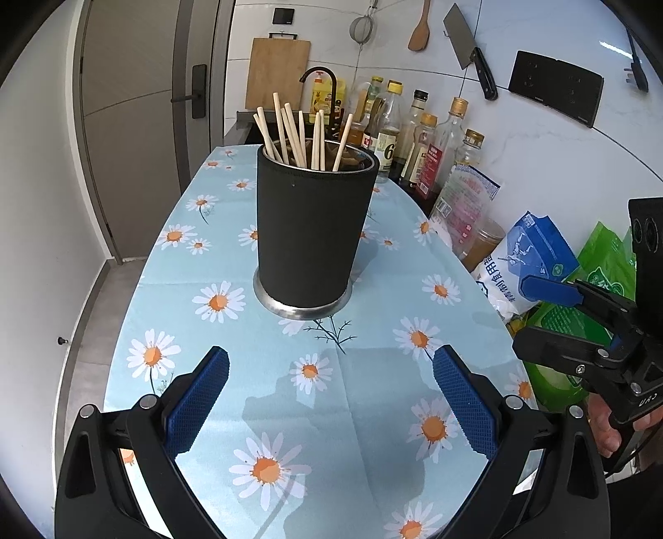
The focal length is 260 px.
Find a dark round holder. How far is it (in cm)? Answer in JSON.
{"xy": [311, 214], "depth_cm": 19.4}
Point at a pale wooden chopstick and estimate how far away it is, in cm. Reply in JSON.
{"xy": [346, 132], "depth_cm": 22.5}
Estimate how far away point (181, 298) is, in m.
0.266
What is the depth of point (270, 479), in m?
0.154
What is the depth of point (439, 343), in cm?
27.8
